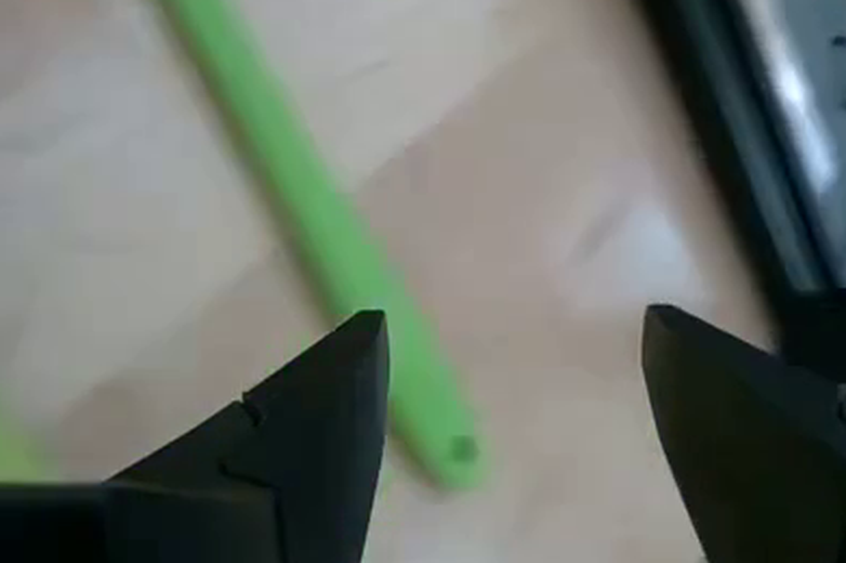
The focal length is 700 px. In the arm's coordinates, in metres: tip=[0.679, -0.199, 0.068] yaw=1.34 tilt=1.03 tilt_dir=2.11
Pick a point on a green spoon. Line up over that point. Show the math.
Green spoon: pixel (278, 169)
Where the gripper would land: (302, 351)
Error right in the image ≈ -0.010 m
Error up in the image ≈ 0.036 m
Image right, in the arm's axes = (cos(yaw), sin(yaw)) = (cos(1.34), sin(1.34)) = (0.229, 0.973)
Image up, in the arm's axes = (-sin(yaw), cos(yaw)) = (-0.973, 0.229)
Move = error right × image right + error up × image up = -0.010 × (0.229, 0.973) + 0.036 × (-0.973, 0.229) = (-0.037, -0.001) m
Target = tip + move = (0.679, -0.199) + (-0.037, -0.001) = (0.642, -0.200) m
Distance to move = √((-0.037)² + (-0.001)²) = 0.037 m
Lined up already (within 0.02 m)? 0.037 ≥ 0.02, so no
